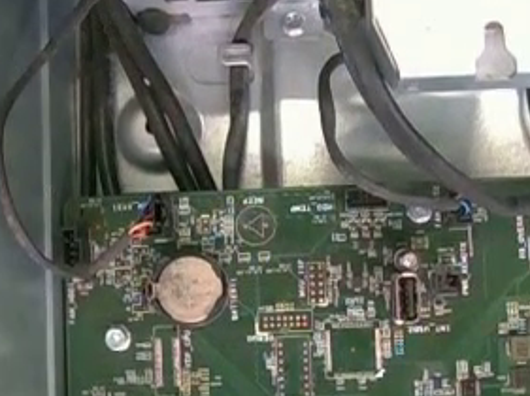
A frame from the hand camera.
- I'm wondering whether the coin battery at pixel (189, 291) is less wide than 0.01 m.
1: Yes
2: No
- 2
